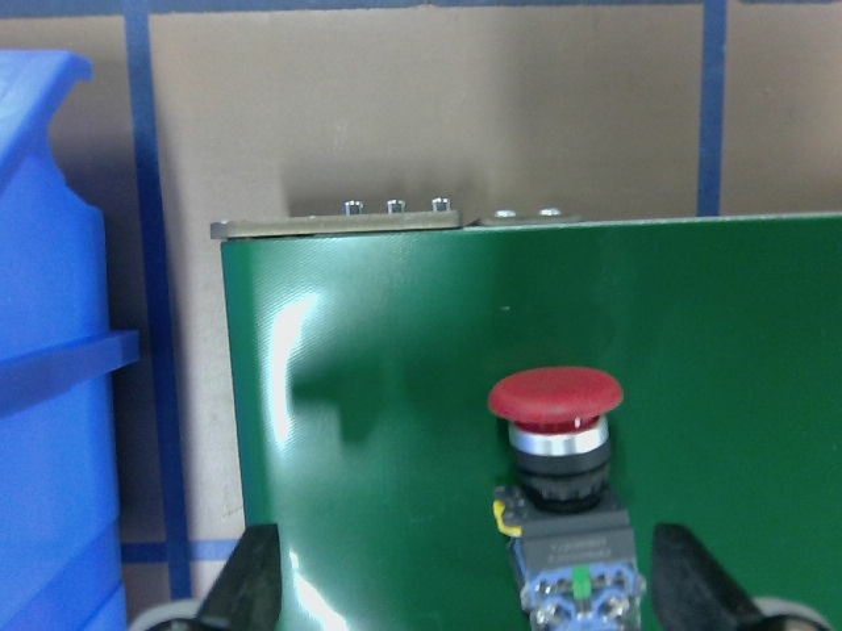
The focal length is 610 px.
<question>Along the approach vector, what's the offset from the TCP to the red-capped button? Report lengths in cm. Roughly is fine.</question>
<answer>Approximately 4 centimeters.</answer>
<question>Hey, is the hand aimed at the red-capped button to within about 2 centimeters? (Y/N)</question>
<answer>N.</answer>
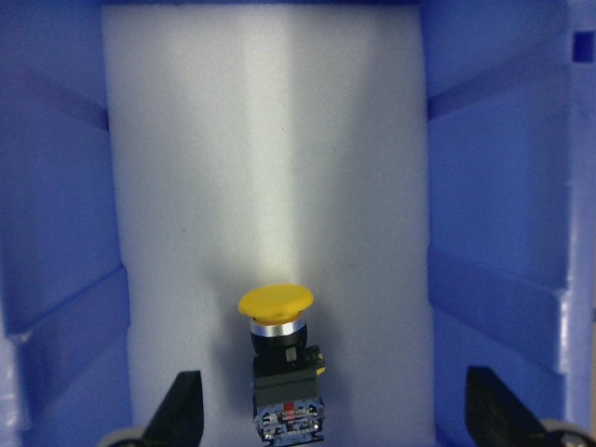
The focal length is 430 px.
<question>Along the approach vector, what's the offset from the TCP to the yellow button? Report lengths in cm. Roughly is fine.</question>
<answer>Approximately 6 centimeters.</answer>
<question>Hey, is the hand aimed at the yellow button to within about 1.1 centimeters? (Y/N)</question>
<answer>N.</answer>
